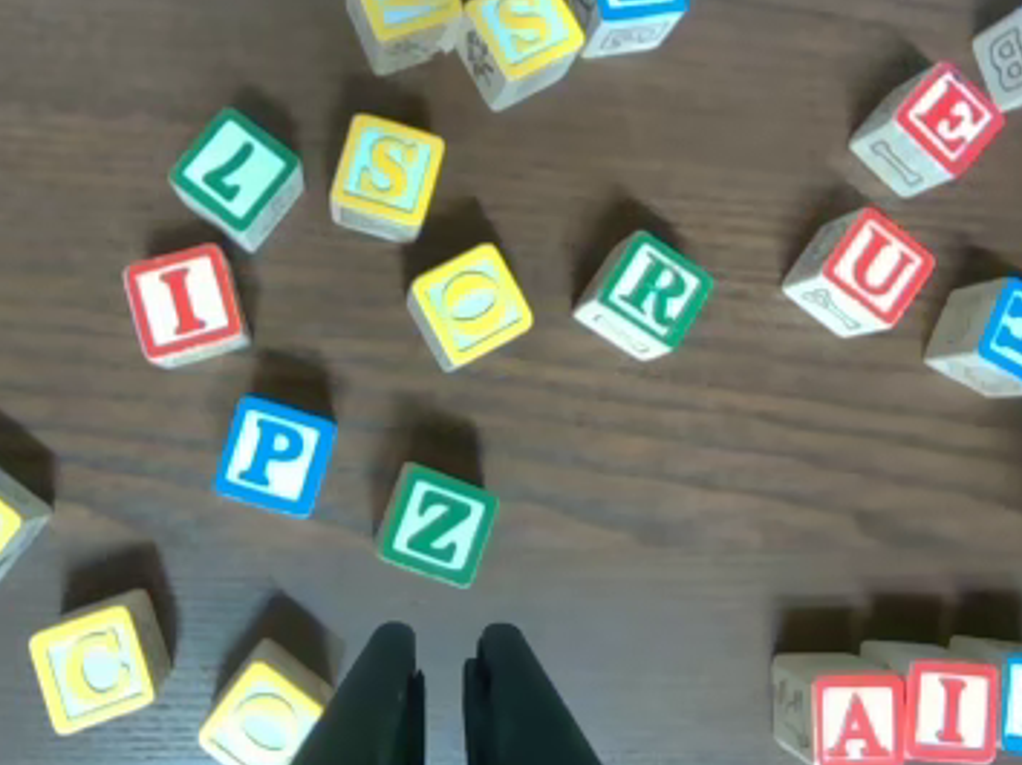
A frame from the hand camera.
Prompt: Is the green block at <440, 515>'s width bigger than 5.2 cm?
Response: no

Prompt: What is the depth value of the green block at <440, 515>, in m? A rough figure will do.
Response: roughly 0.28 m

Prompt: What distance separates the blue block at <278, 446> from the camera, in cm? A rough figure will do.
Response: roughly 28 cm

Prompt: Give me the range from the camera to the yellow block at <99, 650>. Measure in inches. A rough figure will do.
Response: roughly 11 in

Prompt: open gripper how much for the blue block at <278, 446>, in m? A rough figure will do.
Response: roughly 0.03 m

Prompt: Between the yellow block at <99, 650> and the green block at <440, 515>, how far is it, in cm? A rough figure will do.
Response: roughly 11 cm

